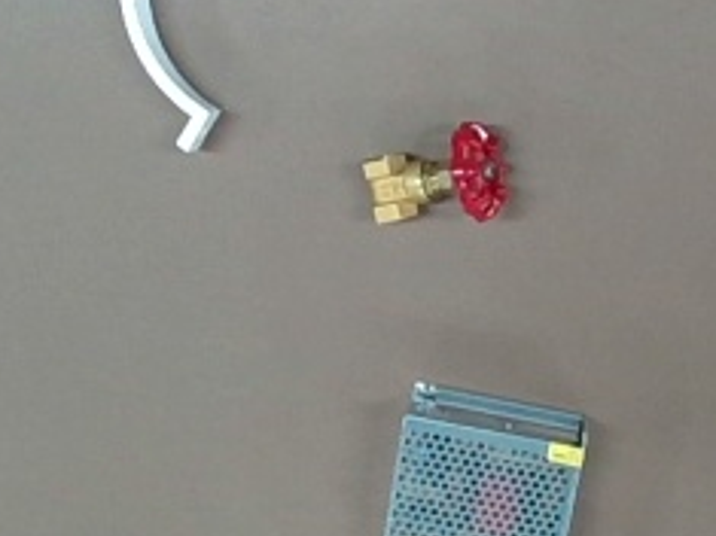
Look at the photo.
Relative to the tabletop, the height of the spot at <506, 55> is 0 centimetres.
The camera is 64 centimetres above the tabletop.
